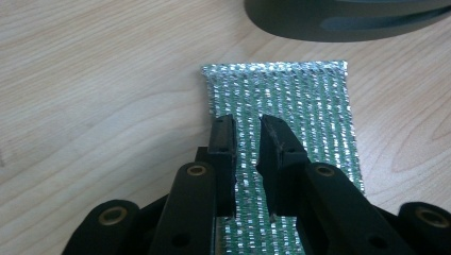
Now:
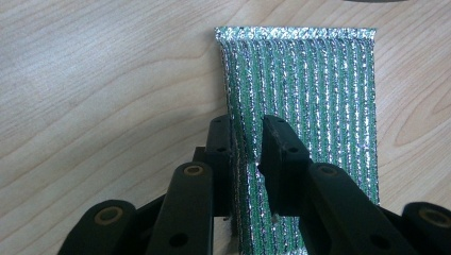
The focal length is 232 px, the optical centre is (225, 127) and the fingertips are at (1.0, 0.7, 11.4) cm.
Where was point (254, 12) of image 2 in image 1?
[238, 54]
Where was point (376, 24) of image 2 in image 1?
[352, 59]
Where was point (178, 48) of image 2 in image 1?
[174, 83]
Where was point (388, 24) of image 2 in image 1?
[366, 59]
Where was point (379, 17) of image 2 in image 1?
[355, 53]
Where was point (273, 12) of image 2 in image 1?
[255, 54]
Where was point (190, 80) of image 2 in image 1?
[183, 107]
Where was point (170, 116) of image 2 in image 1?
[165, 136]
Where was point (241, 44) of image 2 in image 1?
[222, 76]
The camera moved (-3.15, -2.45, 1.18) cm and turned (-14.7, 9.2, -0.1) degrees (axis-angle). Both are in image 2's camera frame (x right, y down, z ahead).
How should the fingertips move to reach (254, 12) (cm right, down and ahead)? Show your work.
In image 1: (238, 54)
Lens distortion: small
Corrected for the turn = (238, 54) rotated by (14.7, -9.2, 0.1) degrees = (200, -20)
Disparity in x = 200 - 254 = -54 px
Pixels from centre = 200 - 225 = -25 px
Depth = (focal length * move right - pixels from centre * move ahead) / disparity = (232 * (-3.15) - (-25) * 1.18) / (-54) = (-730.8 - (-29.5)) / (-54) = -701.3 / (-54) = 13.0 cm
Right of the camera = (x - centre x) * depth / focal length = (254 - 225) * 13.0 / 232 = 1.6 cm
Down from the camera = (y - centre y) * depth / focal length = (12 - 127) * 13.0 / 232 = -6.4 cm
Offset = (right, down, depth) - fingertips = (1.6, -6.4, 13.0) - (1.0, 0.7, 11.4) = (0.6, -7.1, 1.6) cm
If I closed now, would that point be between the fingertips? no
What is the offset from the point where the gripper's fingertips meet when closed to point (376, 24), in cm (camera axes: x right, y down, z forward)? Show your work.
In image 1: (352, 59)
Lens distortion: small
Corrected for the turn = (352, 59) rotated by (14.7, -9.2, 0.1) degrees = (318, -4)
Disparity in x = 318 - 376 = -58 px
Pixels from centre = 318 - 225 = 93 px
Depth = (focal length * move right - pixels from centre * move ahead) / disparity = (232 * (-3.15) - 93 * 1.18) / (-58) = (-730.8 - 109.74) / (-58) = -840.54 / (-58) = 14.5 cm
Right of the camera = (x - centre x) * depth / focal length = (376 - 225) * 14.5 / 232 = 9.4 cm
Down from the camera = (y - centre y) * depth / focal length = (24 - 127) * 14.5 / 232 = -6.4 cm
Offset = (right, down, depth) - fingertips = (9.4, -6.4, 14.5) - (1.0, 0.7, 11.4) = (8.4, -7.1, 3.1) cm
If I closed now, would that point be between the fingertips? no
